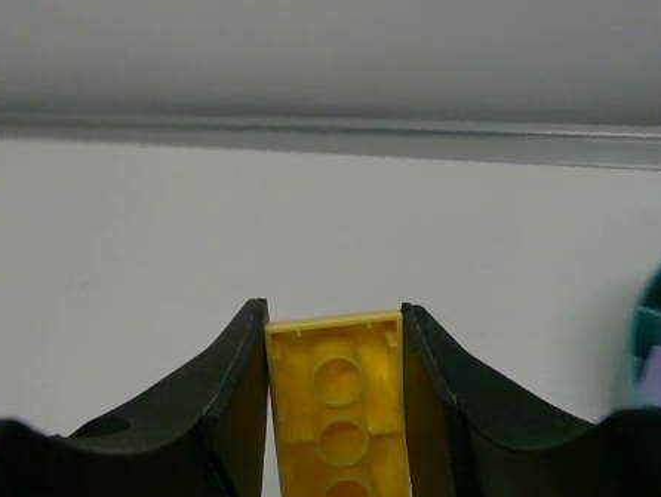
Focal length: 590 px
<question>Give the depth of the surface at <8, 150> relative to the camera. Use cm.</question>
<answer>Approximately 63.9 centimeters</answer>
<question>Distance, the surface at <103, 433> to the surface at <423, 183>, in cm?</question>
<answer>Approximately 40.9 centimeters</answer>
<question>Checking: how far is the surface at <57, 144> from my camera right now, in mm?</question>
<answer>Approximately 618 millimeters</answer>
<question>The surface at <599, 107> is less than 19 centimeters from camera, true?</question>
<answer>Nope</answer>
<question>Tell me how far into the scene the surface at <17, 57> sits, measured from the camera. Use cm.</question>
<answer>Approximately 61.1 centimeters</answer>
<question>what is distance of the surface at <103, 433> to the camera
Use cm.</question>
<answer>Approximately 7.2 centimeters</answer>
